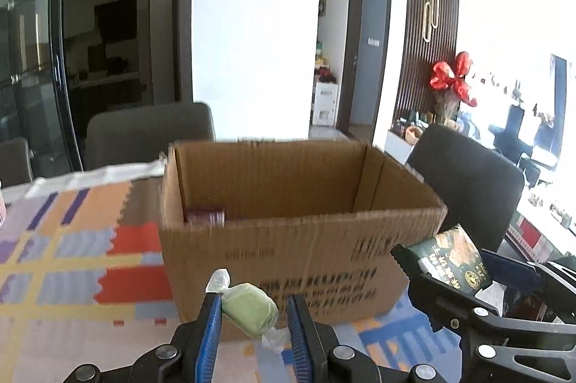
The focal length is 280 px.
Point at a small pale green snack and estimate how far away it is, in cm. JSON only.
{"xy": [248, 306], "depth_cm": 11.8}
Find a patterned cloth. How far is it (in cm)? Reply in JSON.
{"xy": [69, 286], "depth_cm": 29.6}
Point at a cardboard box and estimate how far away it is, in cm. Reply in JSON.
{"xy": [320, 241], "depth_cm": 18.2}
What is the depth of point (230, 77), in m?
1.141
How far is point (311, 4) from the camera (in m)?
0.945
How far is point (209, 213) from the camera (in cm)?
30.8
